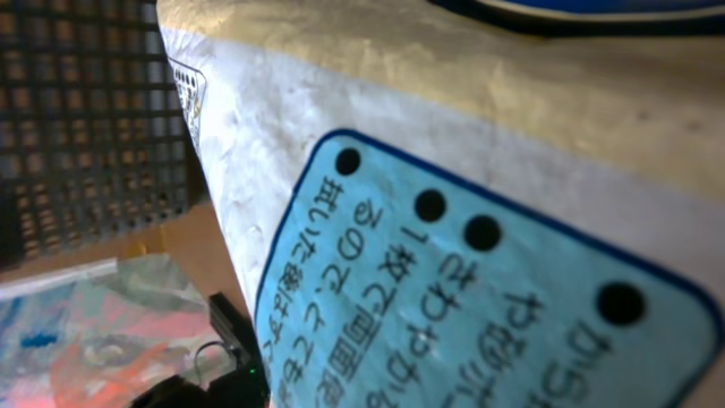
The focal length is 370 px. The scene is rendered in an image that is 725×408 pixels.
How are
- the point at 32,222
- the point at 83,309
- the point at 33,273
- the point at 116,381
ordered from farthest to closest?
the point at 116,381, the point at 83,309, the point at 33,273, the point at 32,222

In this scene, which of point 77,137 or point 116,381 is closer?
point 77,137

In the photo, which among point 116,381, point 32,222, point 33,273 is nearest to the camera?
point 32,222

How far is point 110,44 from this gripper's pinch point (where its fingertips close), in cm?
49.6

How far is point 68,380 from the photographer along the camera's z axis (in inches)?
34.40

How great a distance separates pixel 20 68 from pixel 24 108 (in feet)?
0.133

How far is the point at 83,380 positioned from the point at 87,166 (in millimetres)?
737

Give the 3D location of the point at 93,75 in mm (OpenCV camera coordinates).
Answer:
(-311, -149, 426)

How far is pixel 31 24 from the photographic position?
1.227ft

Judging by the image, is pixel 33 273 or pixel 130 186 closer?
pixel 130 186

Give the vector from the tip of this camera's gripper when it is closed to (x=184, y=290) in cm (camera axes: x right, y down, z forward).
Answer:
(-48.1, 20.8, 91.0)

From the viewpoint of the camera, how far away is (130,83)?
458mm

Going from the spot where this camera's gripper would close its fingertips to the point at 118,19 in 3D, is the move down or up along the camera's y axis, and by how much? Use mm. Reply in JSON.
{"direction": "up", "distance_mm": 248}

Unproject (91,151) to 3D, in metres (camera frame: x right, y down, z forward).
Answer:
(-0.332, -0.063, 0.451)

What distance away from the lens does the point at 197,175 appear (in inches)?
22.51

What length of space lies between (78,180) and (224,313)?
29.1 centimetres

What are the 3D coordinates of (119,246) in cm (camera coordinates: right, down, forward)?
(-57.2, 10.6, 87.0)

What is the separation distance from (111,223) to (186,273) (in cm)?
33.4

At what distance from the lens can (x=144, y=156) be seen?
0.501 meters

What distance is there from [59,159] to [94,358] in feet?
2.329

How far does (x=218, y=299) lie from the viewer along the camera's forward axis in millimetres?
644

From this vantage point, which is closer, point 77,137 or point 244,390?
point 77,137

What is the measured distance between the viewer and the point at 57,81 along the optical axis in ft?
1.323

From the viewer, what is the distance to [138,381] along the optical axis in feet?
3.245

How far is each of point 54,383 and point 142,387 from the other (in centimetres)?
20.3

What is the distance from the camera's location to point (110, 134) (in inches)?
18.14
